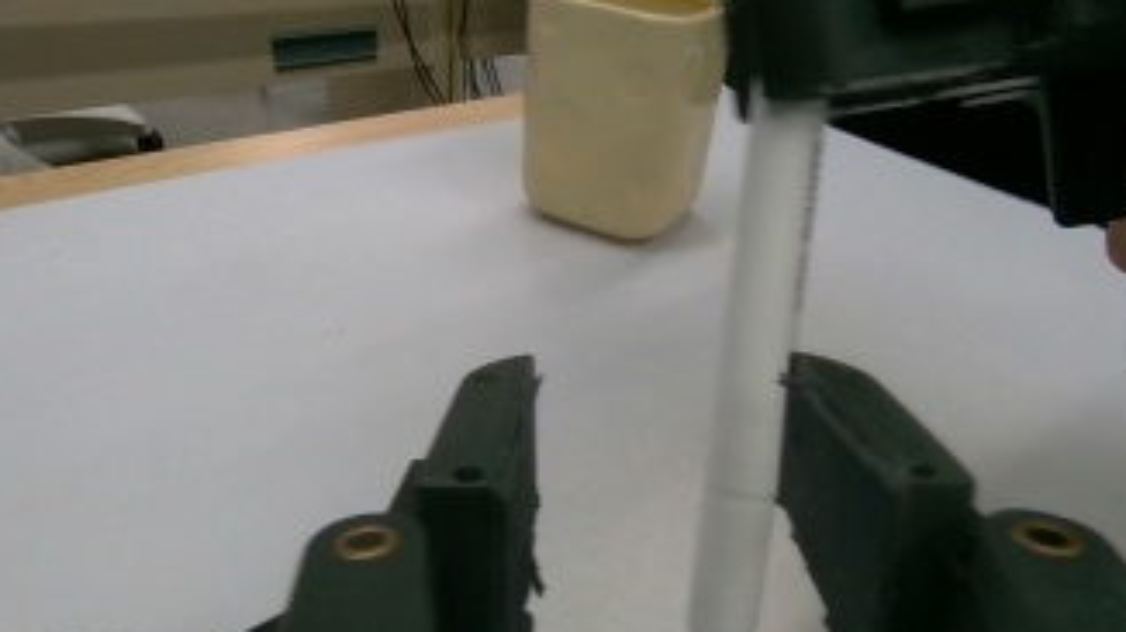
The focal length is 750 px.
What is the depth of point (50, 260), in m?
0.324
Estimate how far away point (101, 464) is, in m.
0.234
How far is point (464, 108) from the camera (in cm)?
59.2
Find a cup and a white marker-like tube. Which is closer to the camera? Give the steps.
Cup: at (626, 32), depth ~ 32.2 cm
White marker-like tube: at (785, 146), depth ~ 11.8 cm
Comparison: 11.8 < 32.2
Answer: white marker-like tube
